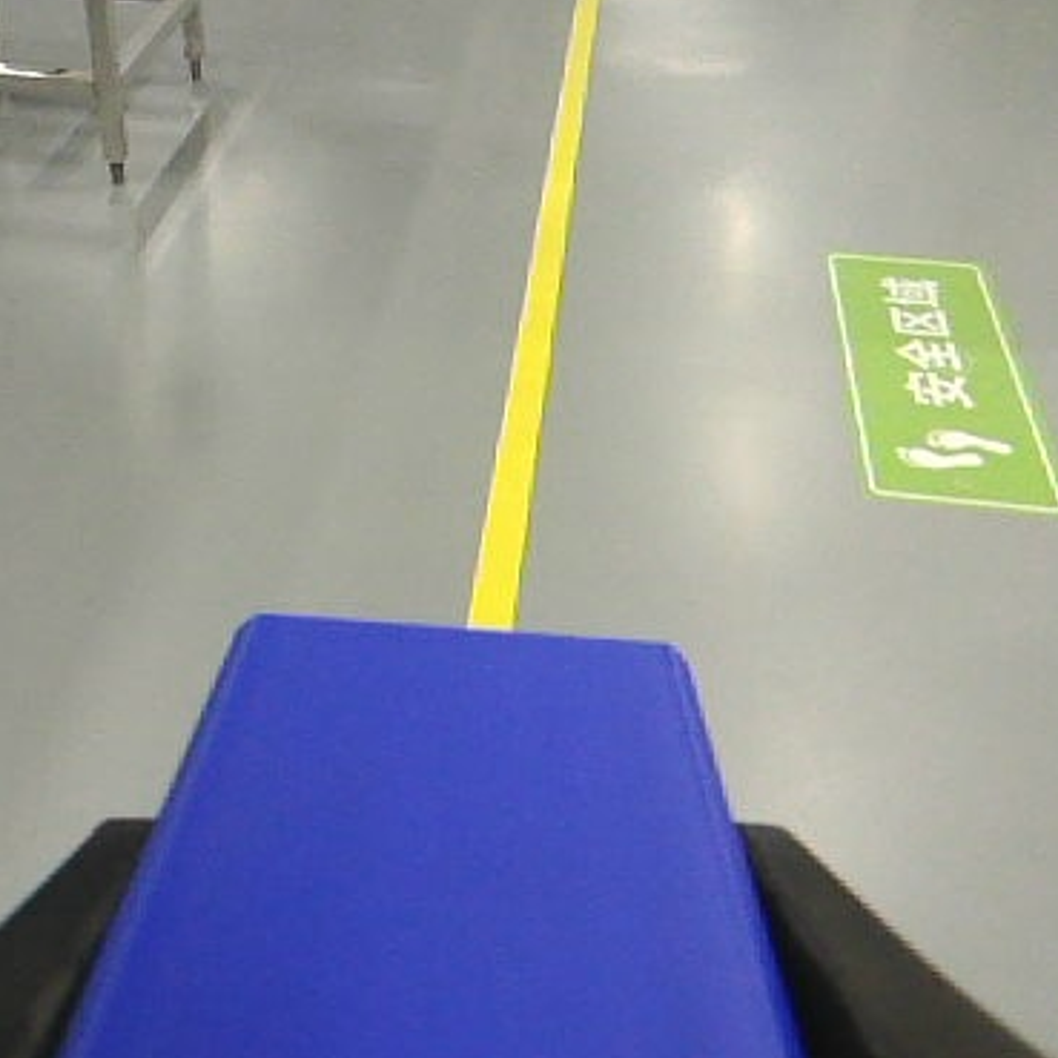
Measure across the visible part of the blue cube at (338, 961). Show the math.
Physical span ≈ 4.4 cm
Edges: (98, 961), (772, 961)
Span in the image = 772 - 98 = 674 px
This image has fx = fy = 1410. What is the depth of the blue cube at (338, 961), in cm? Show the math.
Distance = focal length * physical span / span in the image = 1410 * 4.4 / 674 = 9.2 cm
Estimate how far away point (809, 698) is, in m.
1.617
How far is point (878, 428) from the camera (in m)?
2.081
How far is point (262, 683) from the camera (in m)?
0.123
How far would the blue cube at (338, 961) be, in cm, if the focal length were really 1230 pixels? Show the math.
Distance = focal length * physical span / span in the image = 1230 * 4.4 / 674 = 8.0 cm
